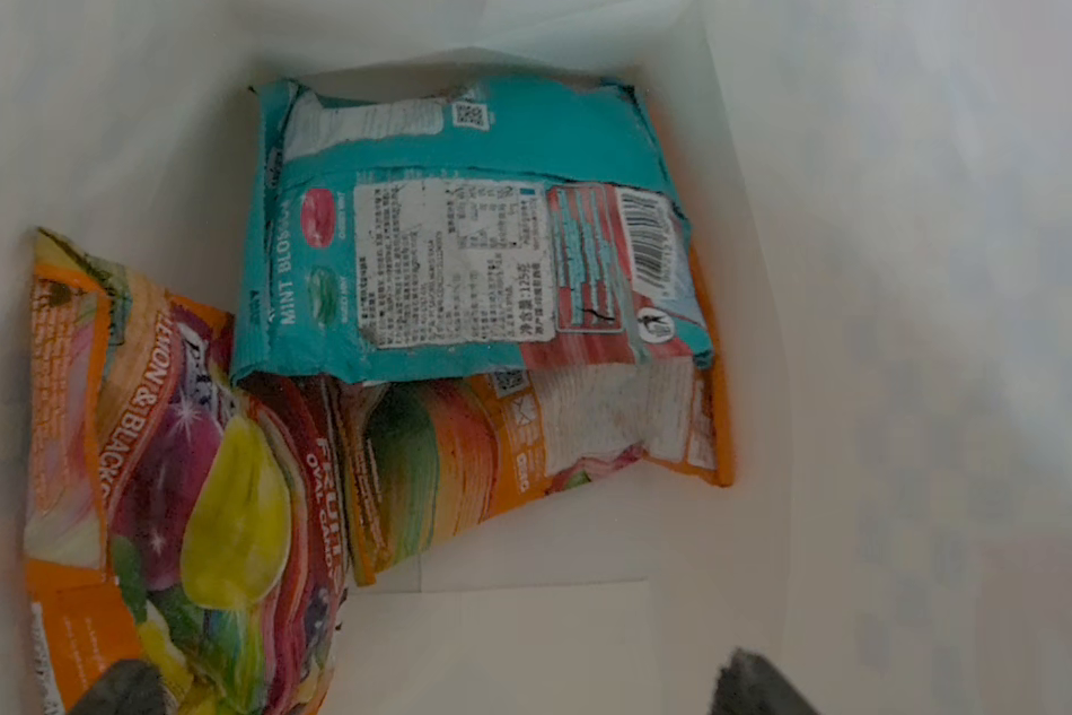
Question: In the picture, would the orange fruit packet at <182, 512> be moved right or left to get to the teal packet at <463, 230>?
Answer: Right

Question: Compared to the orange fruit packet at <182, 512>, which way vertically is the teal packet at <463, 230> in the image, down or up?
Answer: Up

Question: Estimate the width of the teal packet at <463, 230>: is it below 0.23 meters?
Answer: Yes

